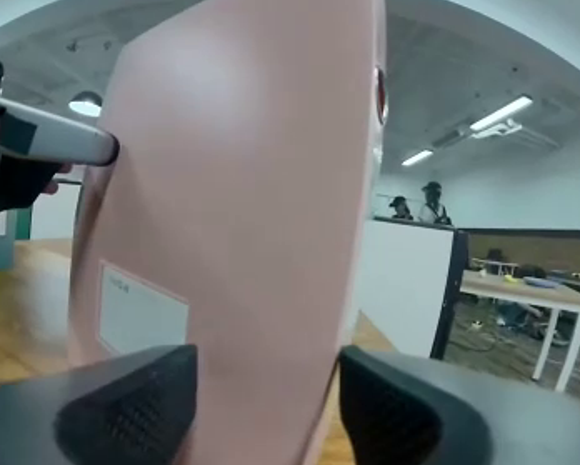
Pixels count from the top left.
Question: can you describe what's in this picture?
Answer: a big pink, flat-sided object with a pale label stands upright close to the camera between two dark gripper fingers, in a bright room with tables, a white partition and a couple of people in dark caps in the background.

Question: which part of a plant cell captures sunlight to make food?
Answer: the chloroplast

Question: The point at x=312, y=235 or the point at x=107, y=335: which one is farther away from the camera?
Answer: point at x=107, y=335

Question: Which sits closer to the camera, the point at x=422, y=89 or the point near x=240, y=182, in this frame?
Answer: point near x=240, y=182

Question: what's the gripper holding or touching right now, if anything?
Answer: it looks like it has the big pink object between its fingers, or is right up against it.

